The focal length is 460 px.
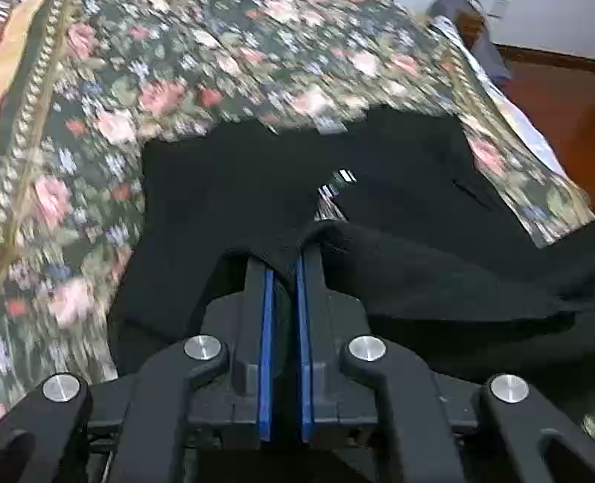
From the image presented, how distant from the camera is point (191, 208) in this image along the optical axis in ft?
1.258

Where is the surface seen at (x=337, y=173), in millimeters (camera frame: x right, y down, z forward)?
(35, -58, 390)

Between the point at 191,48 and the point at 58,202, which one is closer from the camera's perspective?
the point at 58,202

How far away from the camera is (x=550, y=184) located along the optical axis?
0.491m

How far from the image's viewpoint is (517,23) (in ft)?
5.663

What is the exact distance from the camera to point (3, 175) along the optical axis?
1.415ft

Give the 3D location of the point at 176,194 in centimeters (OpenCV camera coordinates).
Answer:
(-10.7, -4.0, 39.5)

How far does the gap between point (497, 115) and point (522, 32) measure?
1513mm

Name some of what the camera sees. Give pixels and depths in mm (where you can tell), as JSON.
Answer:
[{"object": "floor", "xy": [585, 120], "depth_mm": 1704}, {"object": "black garment", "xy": [433, 260]}, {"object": "floral bedspread", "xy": [210, 66], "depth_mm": 585}]

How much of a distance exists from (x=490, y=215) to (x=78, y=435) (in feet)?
1.403

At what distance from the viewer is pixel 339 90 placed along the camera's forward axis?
0.568 meters

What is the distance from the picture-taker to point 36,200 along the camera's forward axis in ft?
1.461

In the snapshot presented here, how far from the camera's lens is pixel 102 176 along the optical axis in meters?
0.502

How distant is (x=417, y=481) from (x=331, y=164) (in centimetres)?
36.5

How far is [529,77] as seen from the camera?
1825 millimetres

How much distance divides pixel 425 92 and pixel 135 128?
16.96 inches

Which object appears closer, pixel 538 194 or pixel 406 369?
pixel 406 369

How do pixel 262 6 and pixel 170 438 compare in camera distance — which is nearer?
pixel 170 438
